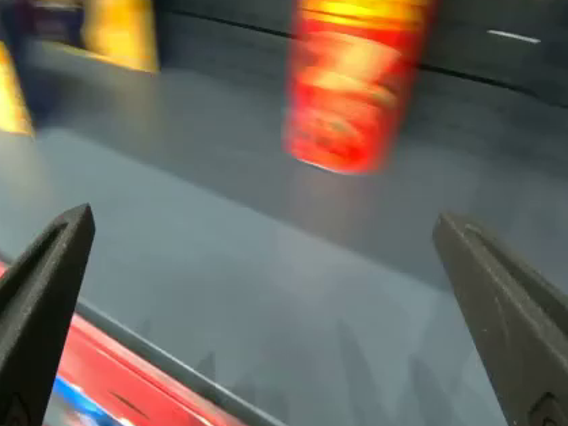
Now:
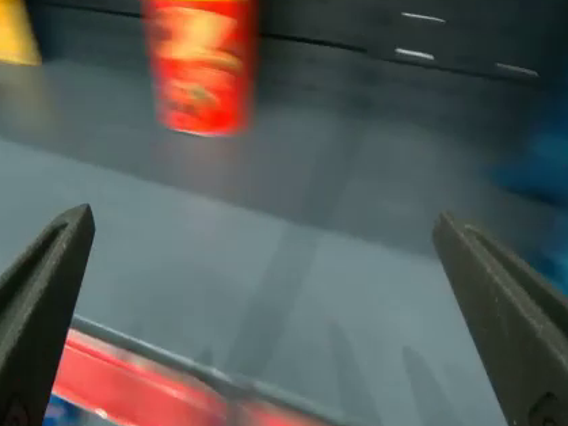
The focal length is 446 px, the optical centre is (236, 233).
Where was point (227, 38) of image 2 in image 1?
[385, 71]
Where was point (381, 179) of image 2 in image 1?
[545, 247]
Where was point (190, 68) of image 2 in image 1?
[334, 98]
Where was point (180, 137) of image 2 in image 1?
[306, 169]
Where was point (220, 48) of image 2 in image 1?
[375, 81]
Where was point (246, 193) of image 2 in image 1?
[383, 245]
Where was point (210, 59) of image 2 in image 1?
[361, 91]
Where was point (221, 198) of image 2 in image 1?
[355, 249]
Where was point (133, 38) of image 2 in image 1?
[259, 54]
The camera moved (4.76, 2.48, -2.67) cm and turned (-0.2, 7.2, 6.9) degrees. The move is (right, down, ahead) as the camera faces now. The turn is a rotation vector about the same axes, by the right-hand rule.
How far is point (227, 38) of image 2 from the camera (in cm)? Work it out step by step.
Same point in image 1: (385, 71)
Lens distortion: small
With the camera's turn undone = (385, 71) rotated by (0.2, -7.2, -6.9) degrees = (305, 61)
Shift in x = 305 - 227 = 78 px
Pixels from centre = 305 - 236 = 69 px
Depth = (focal length × move right - pixels from centre × move ahead) / shift = (446 × 4.76 - 69 × (-2.67)) / 78 = (2122.96 - (-184.23)) / 78 = 2307.19 / 78 = 29.6 cm
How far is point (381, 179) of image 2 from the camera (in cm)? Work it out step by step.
Same point in image 1: (545, 247)
Lens distortion: small
With the camera's turn undone = (545, 247) rotated by (0.2, -7.2, -6.9) degrees = (468, 213)
Shift in x = 468 - 381 = 87 px
Pixels from centre = 468 - 236 = 232 px
Depth = (focal length × move right - pixels from centre × move ahead) / shift = (446 × 4.76 - 232 × (-2.67)) / 87 = (2122.96 - (-619.44)) / 87 = 2742.4 / 87 = 31.5 cm
